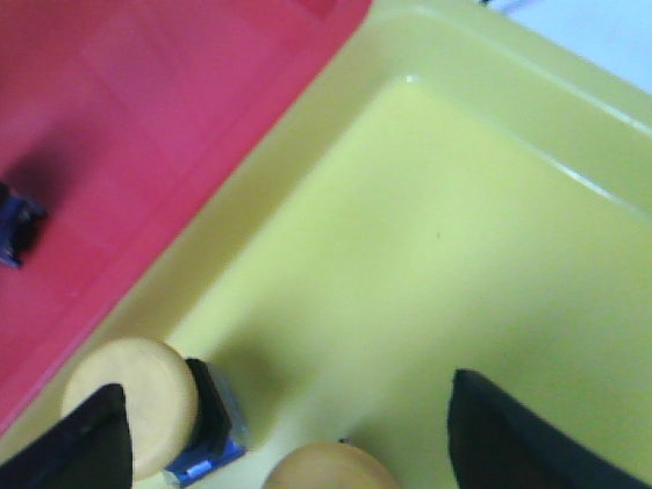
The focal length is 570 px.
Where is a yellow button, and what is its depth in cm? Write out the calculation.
Pixel: (156, 378)
Edges: (89, 355), (186, 443)
Span in the image = √((186 - 89)² + (443 - 355)²) = 131 px
Physical span ≈ 3.8 cm
Distance = focal length · physical span / span in the image = 570 · 3.8 / 131 = 16.5 cm
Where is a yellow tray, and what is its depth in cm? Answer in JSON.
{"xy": [445, 211], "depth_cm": 23.3}
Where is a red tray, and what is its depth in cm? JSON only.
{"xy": [115, 109], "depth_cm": 28.2}
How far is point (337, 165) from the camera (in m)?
0.250
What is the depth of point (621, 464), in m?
0.193
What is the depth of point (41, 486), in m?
0.077
